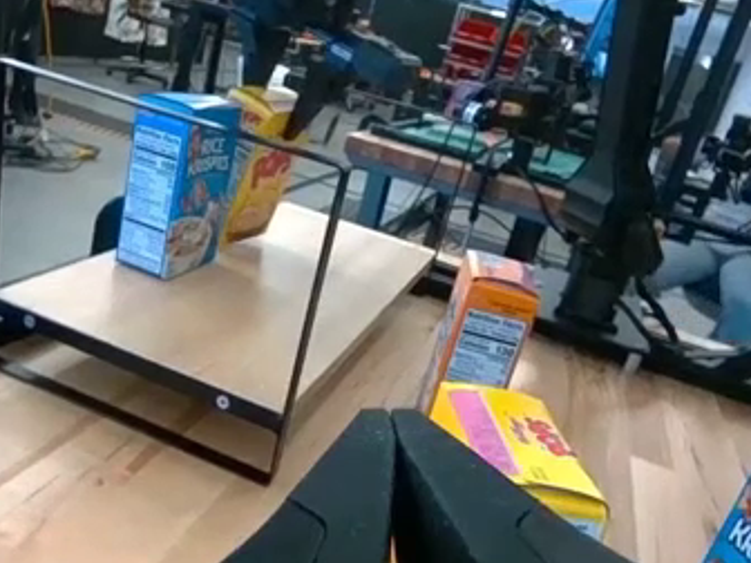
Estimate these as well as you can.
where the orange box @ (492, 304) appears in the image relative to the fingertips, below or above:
Above
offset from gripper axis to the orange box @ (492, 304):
Right: 8.2 centimeters and down: 8.0 centimeters
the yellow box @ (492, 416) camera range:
25.5 centimeters
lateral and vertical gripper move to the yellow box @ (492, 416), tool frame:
Right: 4.6 centimeters and down: 6.4 centimeters
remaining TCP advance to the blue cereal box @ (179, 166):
38.5 centimeters
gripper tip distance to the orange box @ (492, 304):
32.4 centimeters
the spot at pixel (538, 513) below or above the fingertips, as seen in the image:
Below
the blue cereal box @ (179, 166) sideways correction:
Left: 11.1 centimeters
